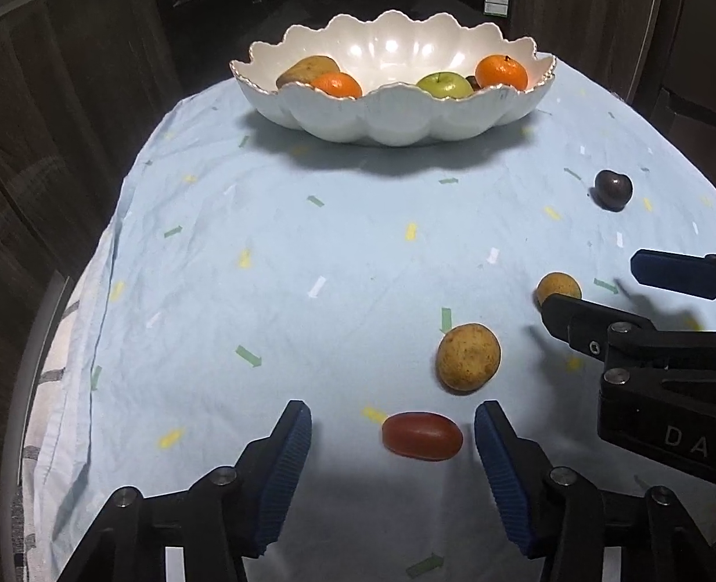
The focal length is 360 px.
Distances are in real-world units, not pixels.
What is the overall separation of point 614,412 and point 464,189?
18.2 cm

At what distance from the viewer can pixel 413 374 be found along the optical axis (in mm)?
149

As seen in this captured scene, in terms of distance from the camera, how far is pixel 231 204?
0.765ft

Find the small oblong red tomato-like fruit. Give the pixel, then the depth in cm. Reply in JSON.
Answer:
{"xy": [423, 436], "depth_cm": 12.1}

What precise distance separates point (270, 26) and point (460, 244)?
0.53m

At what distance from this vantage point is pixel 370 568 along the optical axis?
0.10 m

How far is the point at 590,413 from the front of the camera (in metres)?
0.13

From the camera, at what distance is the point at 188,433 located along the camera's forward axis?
0.463 feet

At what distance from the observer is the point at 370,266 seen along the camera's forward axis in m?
0.19

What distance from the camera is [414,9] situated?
451 millimetres

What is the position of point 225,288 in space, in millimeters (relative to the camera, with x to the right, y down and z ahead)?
(-73, -2, 189)

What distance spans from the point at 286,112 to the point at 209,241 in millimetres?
103

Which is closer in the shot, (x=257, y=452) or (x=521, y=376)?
(x=257, y=452)

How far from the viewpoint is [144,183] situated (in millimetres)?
264

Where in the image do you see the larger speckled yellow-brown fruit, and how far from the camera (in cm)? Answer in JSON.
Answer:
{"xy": [468, 358], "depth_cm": 13.0}

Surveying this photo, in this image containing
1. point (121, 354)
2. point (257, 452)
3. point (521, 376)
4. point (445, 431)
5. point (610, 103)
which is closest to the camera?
point (257, 452)

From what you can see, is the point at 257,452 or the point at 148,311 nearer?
the point at 257,452

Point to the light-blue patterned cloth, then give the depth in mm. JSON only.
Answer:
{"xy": [281, 294], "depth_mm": 183}

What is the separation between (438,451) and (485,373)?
35 mm

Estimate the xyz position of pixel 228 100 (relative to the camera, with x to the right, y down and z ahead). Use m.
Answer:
(-0.153, -0.220, 0.353)

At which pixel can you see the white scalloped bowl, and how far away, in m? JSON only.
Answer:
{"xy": [397, 119], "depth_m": 0.200}
